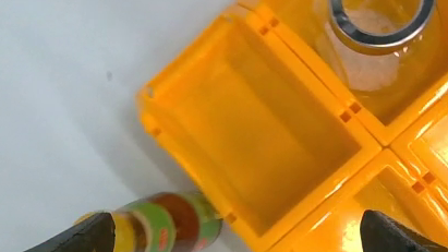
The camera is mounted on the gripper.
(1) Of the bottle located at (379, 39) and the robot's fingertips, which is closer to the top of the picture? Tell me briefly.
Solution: The bottle located at (379, 39) is nearer the top of the picture than the robot's fingertips.
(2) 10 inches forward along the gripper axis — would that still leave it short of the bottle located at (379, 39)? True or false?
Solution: false
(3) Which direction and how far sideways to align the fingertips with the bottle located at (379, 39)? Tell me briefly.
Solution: Roughly 3.6 inches to the right.
